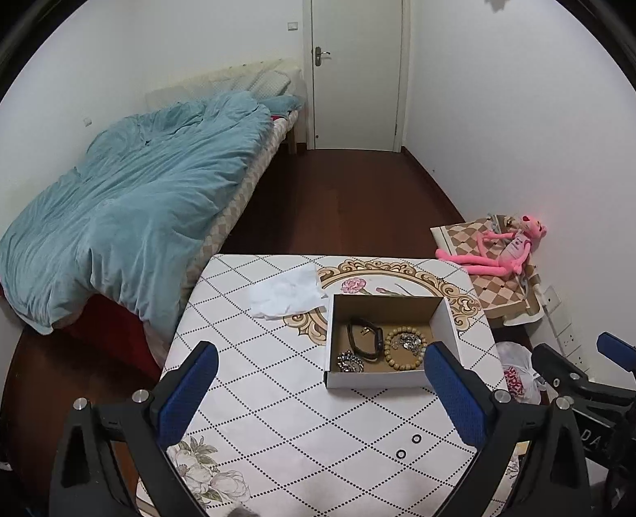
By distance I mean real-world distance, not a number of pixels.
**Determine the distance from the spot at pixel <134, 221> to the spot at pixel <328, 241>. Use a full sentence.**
A string stretched from the spot at pixel <134, 221> to the spot at pixel <328, 241> would measure 37.8in.

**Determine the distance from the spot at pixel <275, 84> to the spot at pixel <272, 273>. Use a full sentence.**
A string stretched from the spot at pixel <275, 84> to the spot at pixel <272, 273> would measure 76.0in.

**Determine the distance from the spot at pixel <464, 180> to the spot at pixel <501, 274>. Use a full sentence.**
A string stretched from the spot at pixel <464, 180> to the spot at pixel <501, 274> would measure 28.5in.

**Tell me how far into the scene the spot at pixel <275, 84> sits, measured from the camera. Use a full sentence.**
Looking through the camera, the spot at pixel <275, 84> is about 66.9in away.

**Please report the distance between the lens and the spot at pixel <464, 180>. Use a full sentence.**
From the viewpoint of this photo, the spot at pixel <464, 180> is 48.4in away.

